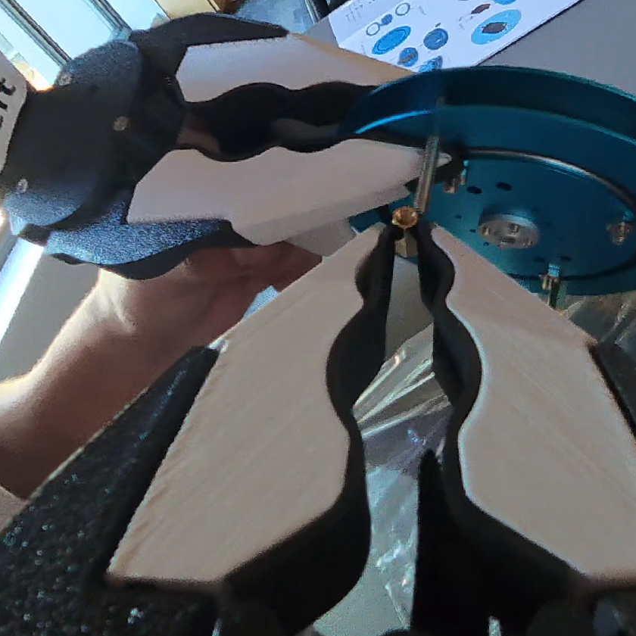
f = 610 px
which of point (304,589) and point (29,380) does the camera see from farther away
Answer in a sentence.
Seen from the camera, of point (304,589) and point (29,380) the further one is point (29,380).
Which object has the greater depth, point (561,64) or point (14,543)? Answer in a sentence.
Given point (561,64) and point (14,543), the farther one from the lens is point (561,64).
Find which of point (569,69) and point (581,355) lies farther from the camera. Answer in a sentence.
Comparing point (581,355) and point (569,69), the more distant object is point (569,69).
